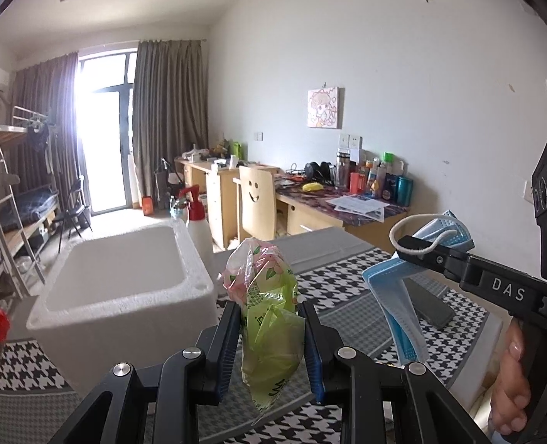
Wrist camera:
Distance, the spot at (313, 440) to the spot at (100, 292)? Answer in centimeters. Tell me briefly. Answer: Around 32 cm.
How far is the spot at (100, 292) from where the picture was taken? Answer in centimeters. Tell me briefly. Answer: That's 25 cm.
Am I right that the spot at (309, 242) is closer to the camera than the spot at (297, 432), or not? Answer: no
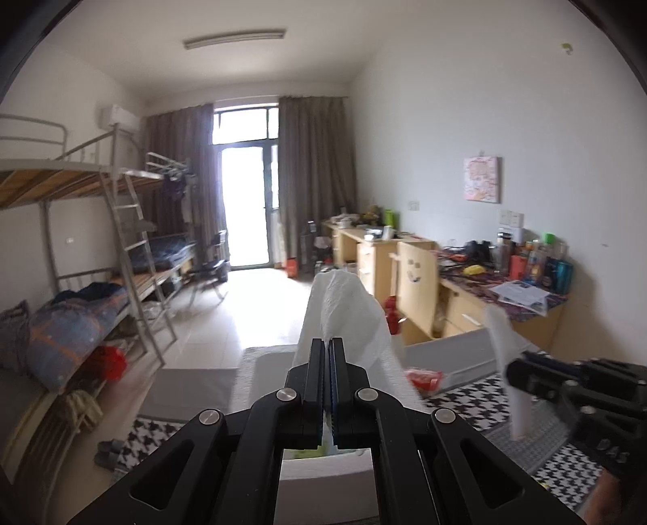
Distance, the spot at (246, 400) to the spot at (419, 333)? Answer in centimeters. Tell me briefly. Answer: Around 140 cm.
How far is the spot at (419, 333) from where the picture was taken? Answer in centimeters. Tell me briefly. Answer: That's 143 cm.
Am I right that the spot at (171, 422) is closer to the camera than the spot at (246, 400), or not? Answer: no
